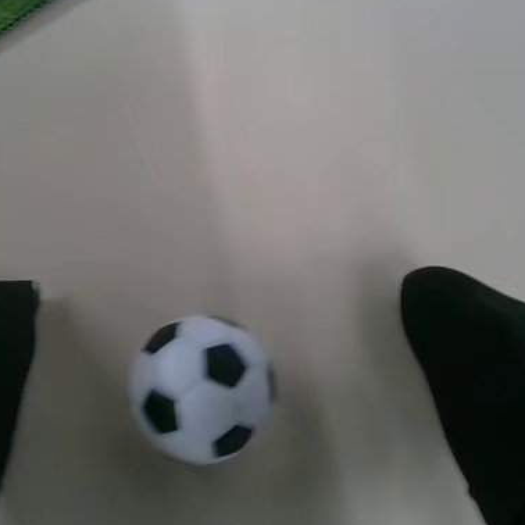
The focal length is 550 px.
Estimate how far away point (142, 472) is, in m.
0.088
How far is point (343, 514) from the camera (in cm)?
8.8
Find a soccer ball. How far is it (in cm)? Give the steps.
Location: (203, 388)
Edge pixels: (157, 448), (242, 328)
Size in pixels = sqrt((242 - 157)**2 + (448 - 328)**2) = 147 px
Actual size ~ 2.2 cm
Distance from the camera = focal length * actual size / size in pixels = 550 * 2.2 / 147 = 8.2 cm
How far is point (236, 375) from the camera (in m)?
0.082
